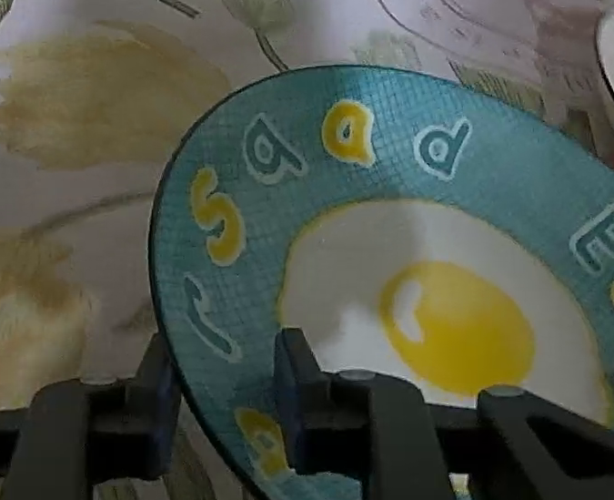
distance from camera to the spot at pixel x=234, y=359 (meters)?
The camera is 0.164 meters from the spot at pixel x=234, y=359.
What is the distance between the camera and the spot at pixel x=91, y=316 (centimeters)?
I'd estimate 20.2 centimeters.
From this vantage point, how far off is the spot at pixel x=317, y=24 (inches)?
Depth: 12.2 inches.
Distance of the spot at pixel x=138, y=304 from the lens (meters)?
Approximately 0.210 meters.
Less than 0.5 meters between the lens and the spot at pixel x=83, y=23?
Yes
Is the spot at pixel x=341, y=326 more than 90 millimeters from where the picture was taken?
Yes
